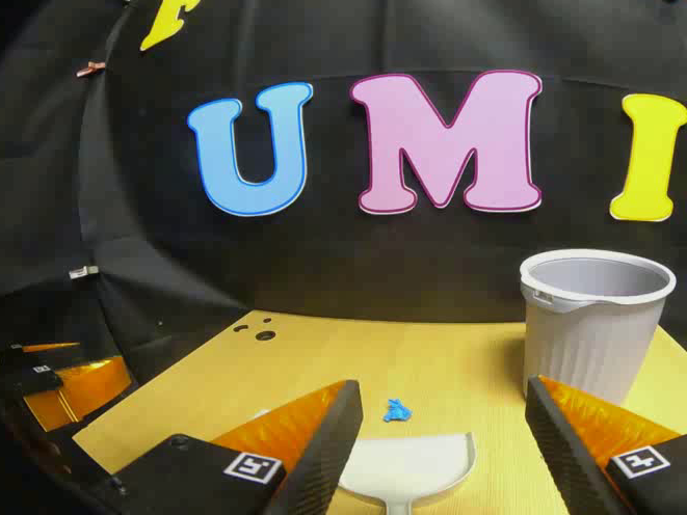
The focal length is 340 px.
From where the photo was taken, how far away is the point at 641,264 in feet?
1.13

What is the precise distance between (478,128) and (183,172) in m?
0.73

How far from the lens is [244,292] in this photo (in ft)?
2.88

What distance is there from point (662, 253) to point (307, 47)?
96.0 centimetres

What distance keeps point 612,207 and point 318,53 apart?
0.73 metres

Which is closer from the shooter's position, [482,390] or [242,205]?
[482,390]

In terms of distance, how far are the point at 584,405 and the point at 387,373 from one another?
541mm

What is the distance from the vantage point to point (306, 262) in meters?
0.78

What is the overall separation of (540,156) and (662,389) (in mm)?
557

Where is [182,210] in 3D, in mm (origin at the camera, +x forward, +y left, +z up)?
(838, 455, 135)

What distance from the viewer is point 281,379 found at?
62.1 cm

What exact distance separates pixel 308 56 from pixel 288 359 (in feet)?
2.40

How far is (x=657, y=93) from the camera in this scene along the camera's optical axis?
36.5 centimetres

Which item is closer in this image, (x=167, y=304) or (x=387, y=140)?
(x=387, y=140)

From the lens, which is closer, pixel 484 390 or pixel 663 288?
pixel 663 288

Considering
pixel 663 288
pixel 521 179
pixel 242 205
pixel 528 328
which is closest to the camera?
pixel 663 288

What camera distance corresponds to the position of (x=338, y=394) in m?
0.14

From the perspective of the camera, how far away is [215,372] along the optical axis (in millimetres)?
659

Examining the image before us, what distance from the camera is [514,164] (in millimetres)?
546

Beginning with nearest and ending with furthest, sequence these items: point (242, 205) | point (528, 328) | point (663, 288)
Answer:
1. point (663, 288)
2. point (528, 328)
3. point (242, 205)

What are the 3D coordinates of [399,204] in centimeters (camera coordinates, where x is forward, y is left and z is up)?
(65.5, -11.1, 12.2)

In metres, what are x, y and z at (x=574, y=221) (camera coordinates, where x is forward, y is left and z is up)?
(0.547, -0.458, 0.080)

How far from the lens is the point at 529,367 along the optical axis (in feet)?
1.37
